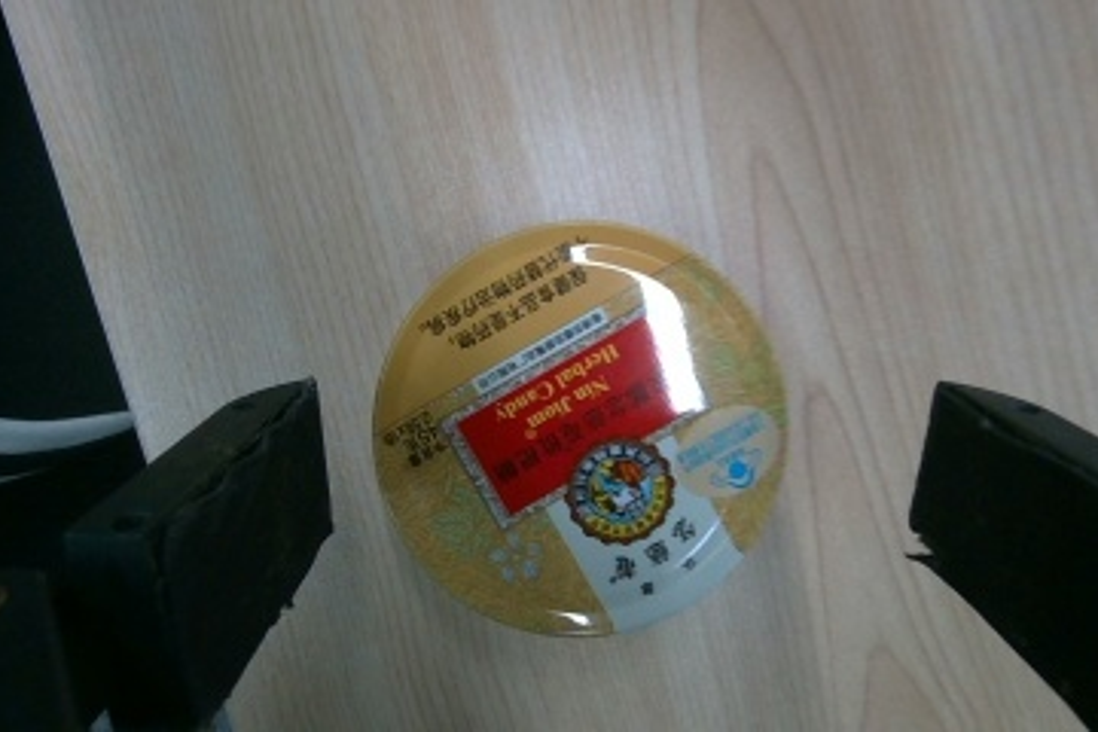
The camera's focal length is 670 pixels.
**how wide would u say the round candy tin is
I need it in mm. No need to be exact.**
From the image, the width of the round candy tin is estimated at 68 millimeters.

